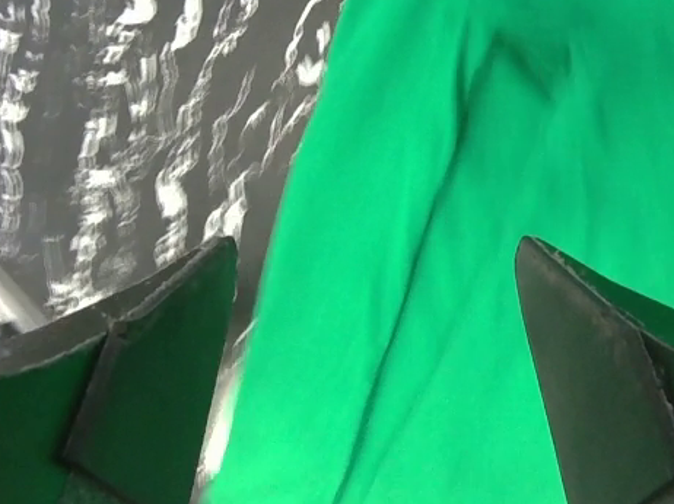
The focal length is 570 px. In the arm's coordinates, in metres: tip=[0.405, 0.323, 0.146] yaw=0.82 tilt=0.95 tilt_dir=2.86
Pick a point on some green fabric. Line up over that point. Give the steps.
Green fabric: at (584, 60)
Where the gripper would land: (525, 205)
Offset right in the image ≈ 0.026 m
Offset up in the image ≈ 0.061 m
Image right, in the arm's axes = (cos(yaw), sin(yaw)) = (cos(0.82), sin(0.82)) = (0.682, 0.731)
Image up, in the arm's axes = (-sin(yaw), cos(yaw)) = (-0.731, 0.682)
Move = offset right · image right + offset up · image up = 0.026 · (0.682, 0.731) + 0.061 · (-0.731, 0.682) = (-0.027, 0.061) m
New position = tip + move = (0.405, 0.323) + (-0.027, 0.061) = (0.378, 0.384) m
Length of the move = √((-0.027)² + 0.061²) = 0.067 m
Lined up already (within 0.02 m)? 0.067 ≥ 0.02, so no
